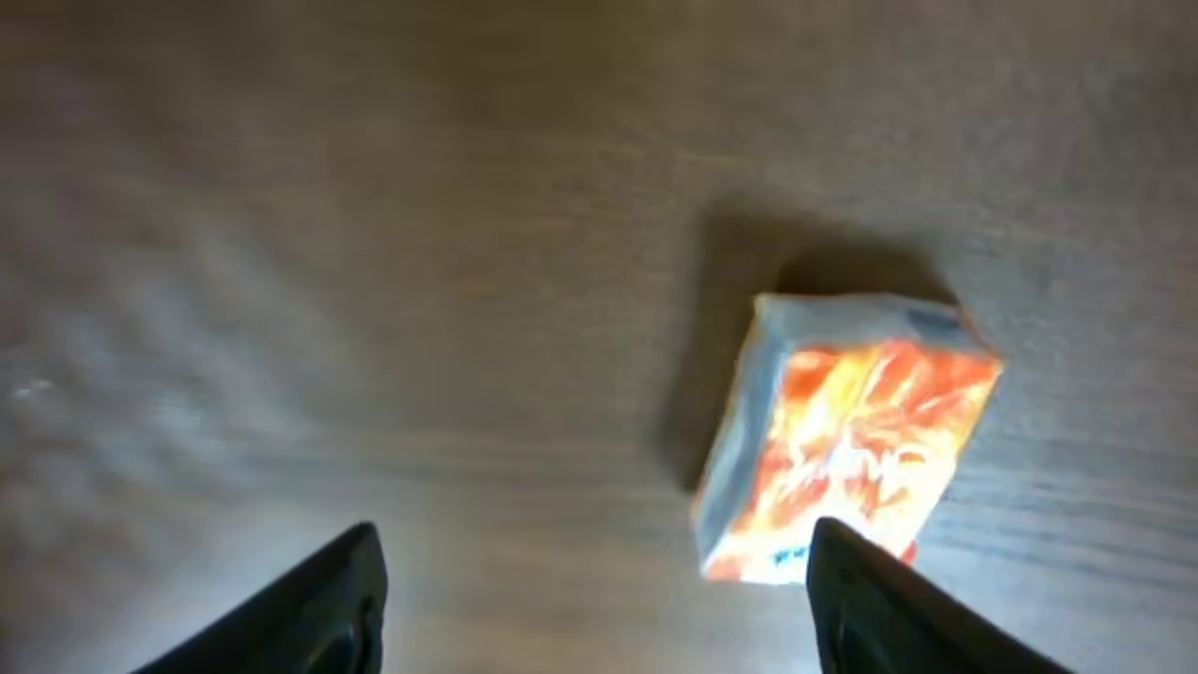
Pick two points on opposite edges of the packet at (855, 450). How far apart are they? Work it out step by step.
Real size ≈ 5.2 cm
Endpoints: (727, 412), (949, 478)
Size in the image = √((949 - 727)² + (478 - 412)²) = 232 px
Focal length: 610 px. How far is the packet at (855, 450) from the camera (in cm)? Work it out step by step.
Distance = focal length · real size / size in the image = 610 · 5.2 / 232 = 13.7 cm
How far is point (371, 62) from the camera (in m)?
0.126
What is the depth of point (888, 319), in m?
0.133
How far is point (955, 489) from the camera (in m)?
0.173
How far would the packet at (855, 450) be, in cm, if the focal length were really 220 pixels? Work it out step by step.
Distance = focal length · real size / size in the image = 220 · 5.2 / 232 = 4.9 cm
